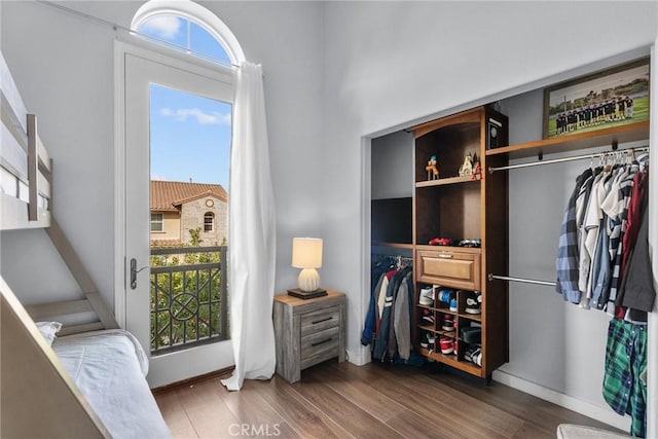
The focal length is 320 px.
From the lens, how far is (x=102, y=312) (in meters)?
2.04

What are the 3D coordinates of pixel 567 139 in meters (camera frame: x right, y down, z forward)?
(1.46, -0.49, 1.96)

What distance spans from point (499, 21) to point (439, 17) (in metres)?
0.46

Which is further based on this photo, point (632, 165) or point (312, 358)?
point (312, 358)

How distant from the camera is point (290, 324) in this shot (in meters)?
2.51

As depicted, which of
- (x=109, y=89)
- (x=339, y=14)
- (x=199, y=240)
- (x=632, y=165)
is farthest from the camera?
(x=339, y=14)

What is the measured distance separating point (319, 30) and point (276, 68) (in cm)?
75

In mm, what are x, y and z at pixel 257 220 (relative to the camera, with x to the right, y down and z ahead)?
(-576, 8, 2574)

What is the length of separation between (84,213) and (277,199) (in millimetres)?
1407

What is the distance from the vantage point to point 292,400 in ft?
7.31

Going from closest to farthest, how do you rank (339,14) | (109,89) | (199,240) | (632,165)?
(632,165)
(109,89)
(199,240)
(339,14)

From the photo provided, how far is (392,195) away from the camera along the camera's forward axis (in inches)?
134

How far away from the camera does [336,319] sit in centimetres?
281

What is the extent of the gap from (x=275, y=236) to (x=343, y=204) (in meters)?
0.73

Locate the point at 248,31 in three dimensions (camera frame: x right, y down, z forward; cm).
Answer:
(-70, -163, 277)

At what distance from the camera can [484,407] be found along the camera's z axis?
2150mm

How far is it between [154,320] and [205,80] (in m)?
1.89

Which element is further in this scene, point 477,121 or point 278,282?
point 278,282

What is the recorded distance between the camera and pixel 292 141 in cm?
304

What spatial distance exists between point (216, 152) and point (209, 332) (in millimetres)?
1472

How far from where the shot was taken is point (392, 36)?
2.61 meters

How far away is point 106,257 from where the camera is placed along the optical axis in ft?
6.93

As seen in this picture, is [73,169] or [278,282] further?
[278,282]
